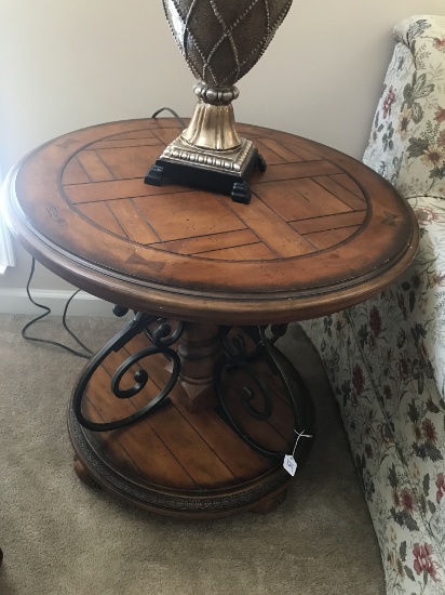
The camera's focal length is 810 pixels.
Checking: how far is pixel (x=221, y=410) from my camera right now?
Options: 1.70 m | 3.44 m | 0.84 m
1.70 m
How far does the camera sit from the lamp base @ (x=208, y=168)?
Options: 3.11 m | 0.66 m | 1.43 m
1.43 m
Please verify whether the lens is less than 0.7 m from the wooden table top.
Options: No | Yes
No
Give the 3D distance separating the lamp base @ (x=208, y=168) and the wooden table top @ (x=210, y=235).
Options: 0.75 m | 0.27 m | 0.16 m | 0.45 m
0.16 m
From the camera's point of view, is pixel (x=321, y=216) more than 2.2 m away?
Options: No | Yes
No
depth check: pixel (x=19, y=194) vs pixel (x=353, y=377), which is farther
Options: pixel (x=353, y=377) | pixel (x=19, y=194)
pixel (x=353, y=377)
